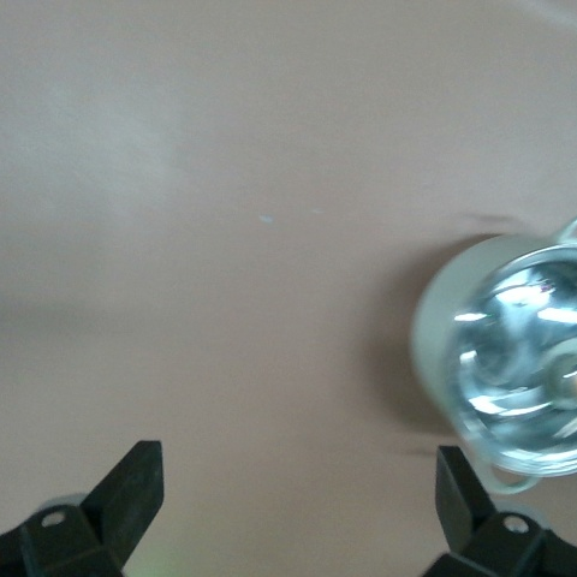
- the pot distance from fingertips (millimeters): 341
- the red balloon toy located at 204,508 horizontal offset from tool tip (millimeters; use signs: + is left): red balloon toy not found
